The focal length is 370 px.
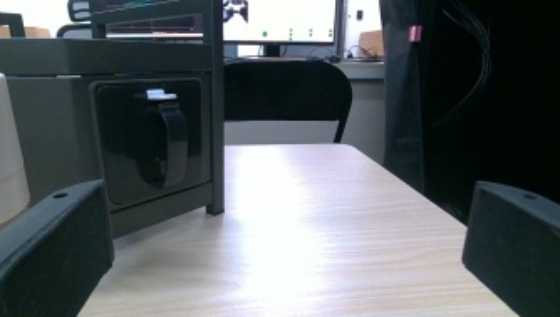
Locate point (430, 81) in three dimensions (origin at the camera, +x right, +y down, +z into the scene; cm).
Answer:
(53.4, -27.5, 135.4)

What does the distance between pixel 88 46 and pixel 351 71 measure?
5.279 ft

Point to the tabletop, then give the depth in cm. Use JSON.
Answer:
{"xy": [302, 245], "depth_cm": 21.5}

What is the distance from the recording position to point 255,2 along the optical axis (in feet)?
5.964

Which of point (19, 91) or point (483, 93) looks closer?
point (19, 91)

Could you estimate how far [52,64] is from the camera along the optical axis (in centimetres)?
15.3

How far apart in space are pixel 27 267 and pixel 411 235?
0.218m

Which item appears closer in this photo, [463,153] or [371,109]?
[463,153]

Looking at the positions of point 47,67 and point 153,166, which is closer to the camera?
point 47,67

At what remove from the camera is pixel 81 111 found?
0.520 ft

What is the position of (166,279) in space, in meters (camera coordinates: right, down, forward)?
(-0.056, 0.060, 0.175)

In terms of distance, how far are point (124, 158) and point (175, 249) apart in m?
0.061

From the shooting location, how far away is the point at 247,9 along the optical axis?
71.78 inches

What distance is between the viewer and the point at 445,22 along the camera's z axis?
4.370 feet

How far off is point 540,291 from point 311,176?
27.0cm

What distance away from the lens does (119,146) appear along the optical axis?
174mm

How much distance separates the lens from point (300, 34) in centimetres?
186.9

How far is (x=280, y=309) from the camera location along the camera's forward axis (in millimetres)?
158
